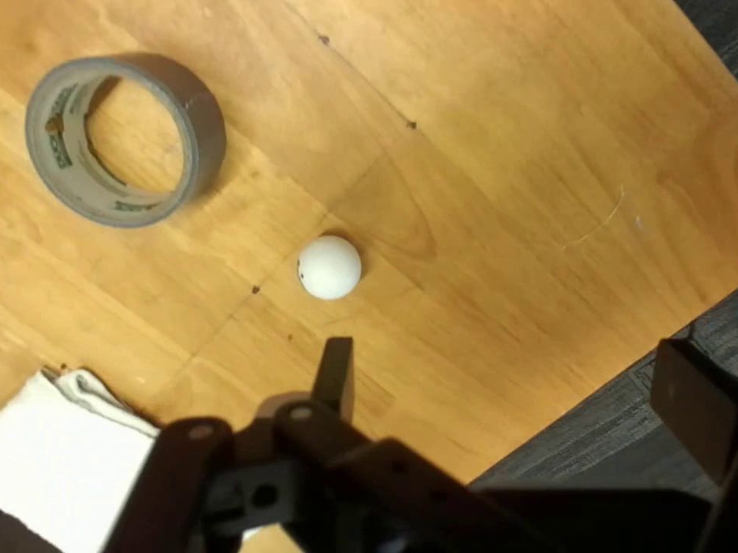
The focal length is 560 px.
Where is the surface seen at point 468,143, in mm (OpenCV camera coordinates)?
(60, -80, 336)

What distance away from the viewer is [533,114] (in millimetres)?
325

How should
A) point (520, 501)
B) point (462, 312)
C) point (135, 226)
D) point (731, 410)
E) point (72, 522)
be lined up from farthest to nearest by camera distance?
point (72, 522) → point (462, 312) → point (135, 226) → point (731, 410) → point (520, 501)

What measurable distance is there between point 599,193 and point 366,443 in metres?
0.293

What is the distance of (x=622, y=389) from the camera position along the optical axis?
1.471 metres

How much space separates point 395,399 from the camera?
41.8 cm

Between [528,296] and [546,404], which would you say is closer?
[528,296]

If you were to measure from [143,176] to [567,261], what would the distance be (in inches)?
10.86

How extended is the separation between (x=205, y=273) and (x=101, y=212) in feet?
0.266

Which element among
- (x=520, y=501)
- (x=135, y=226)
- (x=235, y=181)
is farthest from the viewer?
(x=235, y=181)

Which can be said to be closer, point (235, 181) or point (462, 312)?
point (235, 181)

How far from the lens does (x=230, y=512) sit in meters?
0.111

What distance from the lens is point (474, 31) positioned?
0.310 m

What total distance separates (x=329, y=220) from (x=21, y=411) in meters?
0.278

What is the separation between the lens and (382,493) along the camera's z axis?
0.085 meters

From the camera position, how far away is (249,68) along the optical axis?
0.329 metres

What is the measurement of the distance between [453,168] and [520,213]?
0.169 ft

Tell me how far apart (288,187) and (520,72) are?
15.4 cm

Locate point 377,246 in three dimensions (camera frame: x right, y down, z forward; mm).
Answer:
(6, -19, 369)

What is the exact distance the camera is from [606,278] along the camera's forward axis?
0.364 meters

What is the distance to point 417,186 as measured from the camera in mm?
349

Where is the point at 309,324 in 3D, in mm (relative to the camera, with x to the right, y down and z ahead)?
(-41, 34, 397)
